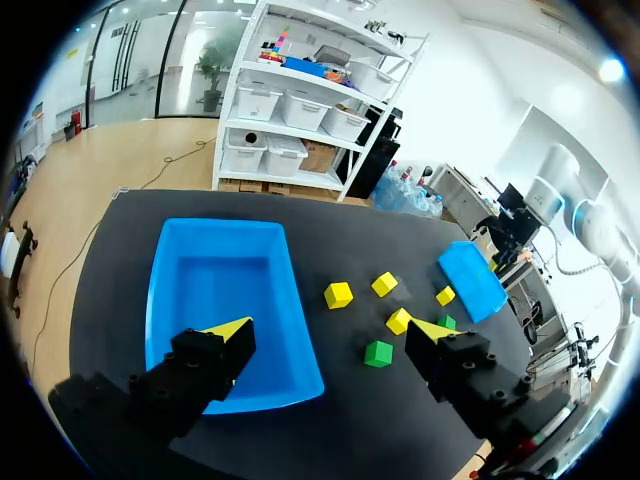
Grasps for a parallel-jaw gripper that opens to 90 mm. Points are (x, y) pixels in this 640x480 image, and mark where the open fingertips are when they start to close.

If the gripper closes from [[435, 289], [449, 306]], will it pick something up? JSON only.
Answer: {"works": true}

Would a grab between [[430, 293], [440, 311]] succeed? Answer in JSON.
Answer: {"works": false, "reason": "misses"}

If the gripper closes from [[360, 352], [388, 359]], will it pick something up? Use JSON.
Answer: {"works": true}

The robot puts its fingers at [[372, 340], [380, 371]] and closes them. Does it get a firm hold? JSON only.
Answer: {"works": true}

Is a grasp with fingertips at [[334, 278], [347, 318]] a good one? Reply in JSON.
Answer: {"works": true}

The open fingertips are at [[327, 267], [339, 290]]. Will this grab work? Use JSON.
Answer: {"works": false, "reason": "finger_hits_object"}

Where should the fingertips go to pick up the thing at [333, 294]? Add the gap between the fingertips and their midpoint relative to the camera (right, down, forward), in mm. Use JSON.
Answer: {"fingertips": [[317, 312], [343, 279]], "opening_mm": 84, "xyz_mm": [3, 79, 327]}

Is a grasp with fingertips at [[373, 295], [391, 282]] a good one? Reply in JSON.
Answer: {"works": true}

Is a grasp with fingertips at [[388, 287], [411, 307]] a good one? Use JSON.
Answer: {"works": false, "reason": "finger_hits_object"}

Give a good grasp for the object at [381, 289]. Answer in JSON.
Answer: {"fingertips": [[369, 276], [394, 297]]}

